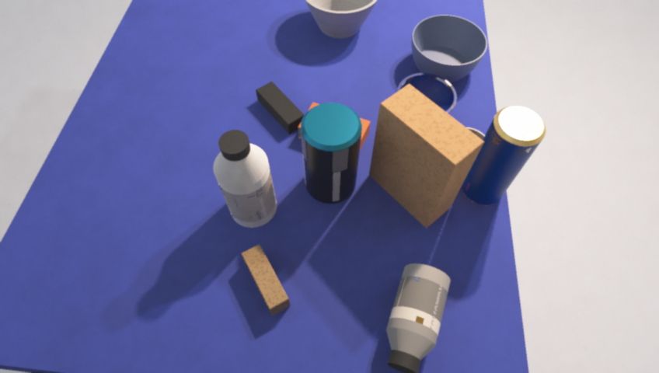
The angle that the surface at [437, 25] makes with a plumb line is 10°.
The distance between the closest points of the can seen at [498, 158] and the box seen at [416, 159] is 2.7 centimetres.
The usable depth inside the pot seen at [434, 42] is 4.8 centimetres.
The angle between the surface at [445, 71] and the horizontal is 82°.
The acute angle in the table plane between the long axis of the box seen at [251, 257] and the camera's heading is 31°.
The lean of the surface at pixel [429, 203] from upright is 0°.
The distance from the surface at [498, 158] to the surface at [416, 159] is 9.0 centimetres.
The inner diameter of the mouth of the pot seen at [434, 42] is 10.6 centimetres.
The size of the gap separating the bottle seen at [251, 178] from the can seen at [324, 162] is 4.1 centimetres.
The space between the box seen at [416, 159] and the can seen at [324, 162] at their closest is 1.9 centimetres.
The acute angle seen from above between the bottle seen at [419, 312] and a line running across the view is 70°.
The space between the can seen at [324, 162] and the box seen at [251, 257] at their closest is 9.4 centimetres.
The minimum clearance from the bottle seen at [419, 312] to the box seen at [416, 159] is 6.8 centimetres.
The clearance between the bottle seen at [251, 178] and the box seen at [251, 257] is 3.5 centimetres.
